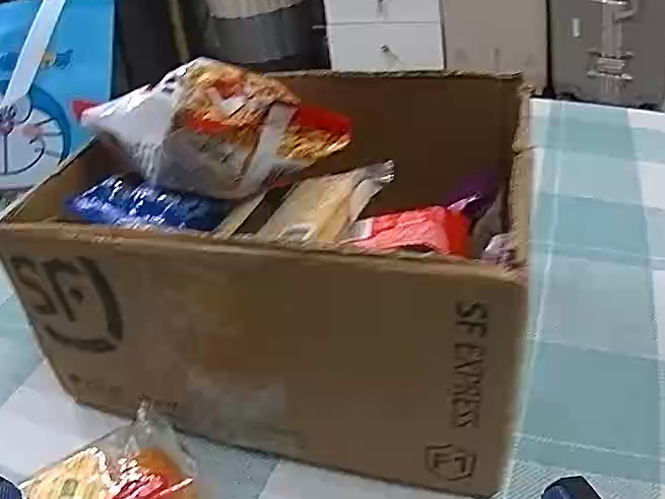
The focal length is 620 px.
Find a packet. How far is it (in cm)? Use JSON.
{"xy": [214, 130], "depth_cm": 23.6}
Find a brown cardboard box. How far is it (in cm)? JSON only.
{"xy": [373, 365], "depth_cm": 20.3}
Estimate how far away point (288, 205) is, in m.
0.25
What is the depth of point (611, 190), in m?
0.40
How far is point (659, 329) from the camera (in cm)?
28.5
